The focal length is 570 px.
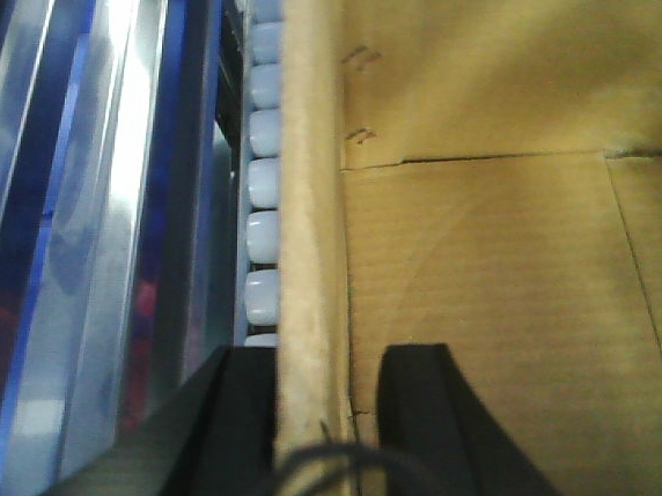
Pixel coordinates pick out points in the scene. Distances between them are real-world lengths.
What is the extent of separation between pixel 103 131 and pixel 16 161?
1.91 inches

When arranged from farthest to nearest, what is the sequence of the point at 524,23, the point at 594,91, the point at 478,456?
1. the point at 594,91
2. the point at 524,23
3. the point at 478,456

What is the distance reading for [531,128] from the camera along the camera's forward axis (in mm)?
294

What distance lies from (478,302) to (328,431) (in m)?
0.216

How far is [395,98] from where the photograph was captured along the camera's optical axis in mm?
256

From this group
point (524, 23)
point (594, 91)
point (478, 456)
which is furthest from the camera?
point (594, 91)

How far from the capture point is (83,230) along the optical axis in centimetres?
29.2

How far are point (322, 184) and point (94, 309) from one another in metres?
0.202

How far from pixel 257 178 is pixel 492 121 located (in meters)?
0.129

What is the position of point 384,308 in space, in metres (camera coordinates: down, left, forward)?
(0.030, -0.027, 0.291)

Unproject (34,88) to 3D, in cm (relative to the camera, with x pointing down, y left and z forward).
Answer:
(-9.5, 17.7, 33.6)

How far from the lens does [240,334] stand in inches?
11.29

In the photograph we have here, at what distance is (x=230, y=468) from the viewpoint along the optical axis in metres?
0.079

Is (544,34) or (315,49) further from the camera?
(544,34)

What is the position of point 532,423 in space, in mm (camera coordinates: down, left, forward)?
(82, -94, 275)

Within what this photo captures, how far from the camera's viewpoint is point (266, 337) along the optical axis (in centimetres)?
28.2

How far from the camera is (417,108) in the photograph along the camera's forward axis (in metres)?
0.266

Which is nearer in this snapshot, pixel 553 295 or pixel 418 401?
pixel 418 401

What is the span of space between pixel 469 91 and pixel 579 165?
10.0 cm

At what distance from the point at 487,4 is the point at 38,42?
11.30 inches

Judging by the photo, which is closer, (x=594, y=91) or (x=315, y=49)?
(x=315, y=49)

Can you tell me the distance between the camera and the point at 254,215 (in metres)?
0.307

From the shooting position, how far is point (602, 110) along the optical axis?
0.925 ft
